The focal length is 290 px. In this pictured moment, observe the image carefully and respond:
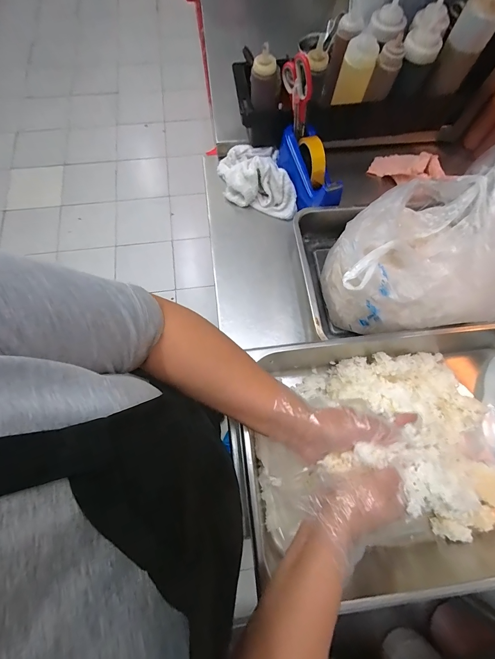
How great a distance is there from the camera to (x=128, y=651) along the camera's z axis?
0.145 m

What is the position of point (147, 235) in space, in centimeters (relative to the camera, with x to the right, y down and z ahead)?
(-59.4, -55.8, 173.4)

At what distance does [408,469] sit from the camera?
310 millimetres

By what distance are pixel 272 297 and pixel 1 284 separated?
47.8cm

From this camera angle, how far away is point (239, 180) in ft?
2.058

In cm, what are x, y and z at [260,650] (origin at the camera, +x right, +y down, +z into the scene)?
(1.1, 26.6, 24.2)

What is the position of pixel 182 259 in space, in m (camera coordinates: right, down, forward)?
(-0.386, -0.413, 1.728)

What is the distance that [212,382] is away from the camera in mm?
300

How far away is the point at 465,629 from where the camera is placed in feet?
2.647

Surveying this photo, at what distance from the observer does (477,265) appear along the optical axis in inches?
16.60

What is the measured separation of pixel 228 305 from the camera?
584 millimetres

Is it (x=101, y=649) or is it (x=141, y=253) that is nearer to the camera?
(x=101, y=649)

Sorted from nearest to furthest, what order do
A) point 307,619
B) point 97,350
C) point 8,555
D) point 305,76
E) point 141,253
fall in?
point 8,555
point 97,350
point 307,619
point 305,76
point 141,253

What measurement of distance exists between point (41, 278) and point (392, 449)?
365mm

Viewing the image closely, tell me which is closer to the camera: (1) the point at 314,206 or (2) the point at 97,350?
(2) the point at 97,350

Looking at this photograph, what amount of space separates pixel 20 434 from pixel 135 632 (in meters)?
0.118

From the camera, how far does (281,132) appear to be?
2.140 feet

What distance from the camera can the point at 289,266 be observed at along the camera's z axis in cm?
61.6

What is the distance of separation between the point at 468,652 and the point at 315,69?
1421mm

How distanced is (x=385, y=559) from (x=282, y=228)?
618mm

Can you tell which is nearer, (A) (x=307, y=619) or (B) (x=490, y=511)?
(A) (x=307, y=619)

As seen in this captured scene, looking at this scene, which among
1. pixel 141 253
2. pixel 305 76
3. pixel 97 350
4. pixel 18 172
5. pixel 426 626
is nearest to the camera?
pixel 97 350

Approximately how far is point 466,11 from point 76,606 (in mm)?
922
